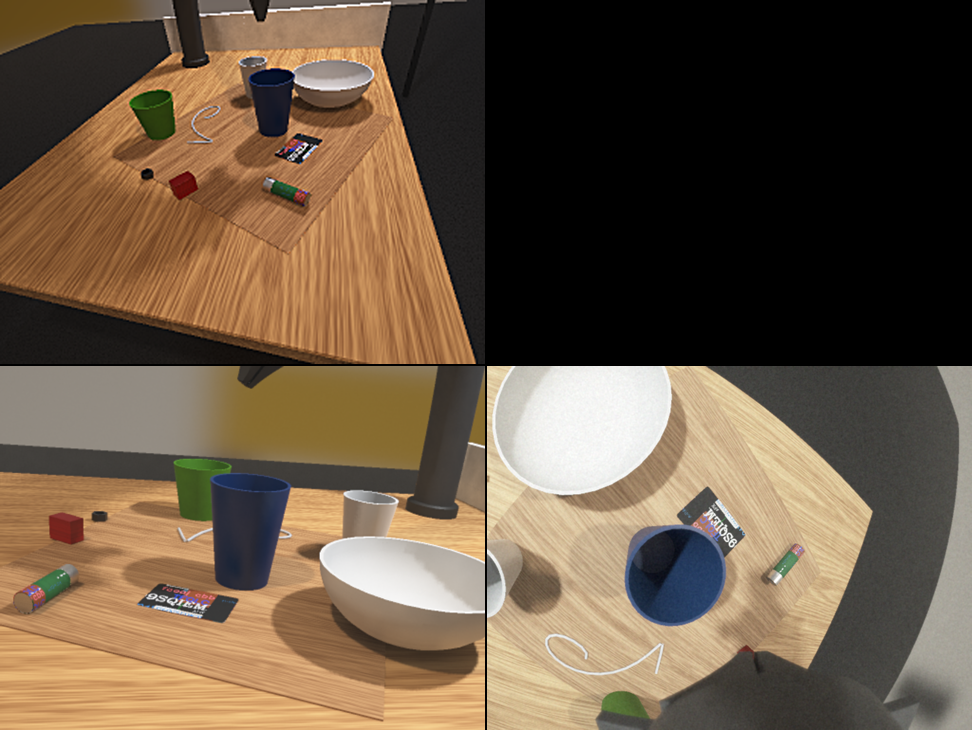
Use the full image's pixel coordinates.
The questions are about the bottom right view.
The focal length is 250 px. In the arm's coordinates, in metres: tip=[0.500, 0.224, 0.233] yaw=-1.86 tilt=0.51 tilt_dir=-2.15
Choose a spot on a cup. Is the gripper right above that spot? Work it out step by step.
Cup: pixel (673, 574)
Where the gripper would land: (660, 563)
Offset right in the picture ≈ 0.009 m
Offset up in the picture ≈ -0.008 m
Picture right, in the arm's axes = (cos(yaw), sin(yaw)) = (cos(-1.86), sin(-1.86)) = (-0.285, -0.958)
Picture up, in the arm's axes = (-sin(yaw), cos(yaw)) = (0.958, -0.285)
Move = offset right × picture right + offset up × picture up = 0.009 × (-0.285, -0.958) + (-0.008) × (0.958, -0.285) = (-0.010, -0.006) m
Target = tip + move = (0.500, 0.224) + (-0.010, -0.006) = (0.490, 0.218) m
Length of the move = √((-0.010)² + (-0.006)²) = 0.012 m
Lined up (within 0.02 m)? 0.012 < 0.02, so yes
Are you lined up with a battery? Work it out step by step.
Battery: pixel (785, 564)
Where the gripper would land: (660, 563)
Offset right in the picture ≈ 0.176 m
Offset up in the picture ≈ -0.022 m
Picture right, in the arm's axes = (cos(yaw), sin(yaw)) = (cos(-1.86), sin(-1.86)) = (-0.285, -0.958)
Picture up, in the arm's axes = (-sin(yaw), cos(yaw)) = (0.958, -0.285)
Move = offset right × picture right + offset up × picture up = 0.176 × (-0.285, -0.958) + (-0.022) × (0.958, -0.285) = (-0.071, -0.162) m
Target = tip + move = (0.500, 0.224) + (-0.071, -0.162) = (0.429, 0.062) m
Length of the move = √((-0.071)² + (-0.162)²) = 0.177 m
Lined up (within 0.02 m)? 0.177 ≥ 0.02, so no
